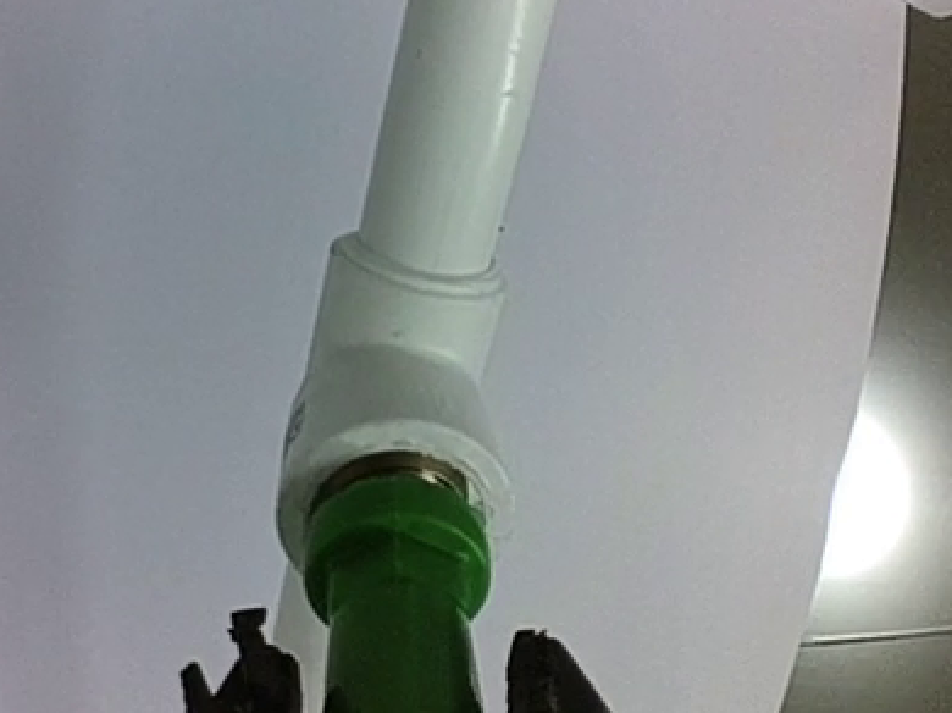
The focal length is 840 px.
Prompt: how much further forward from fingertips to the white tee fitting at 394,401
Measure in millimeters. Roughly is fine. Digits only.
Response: 47

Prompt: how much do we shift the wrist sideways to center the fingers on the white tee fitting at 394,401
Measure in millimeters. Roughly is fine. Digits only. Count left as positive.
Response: 3

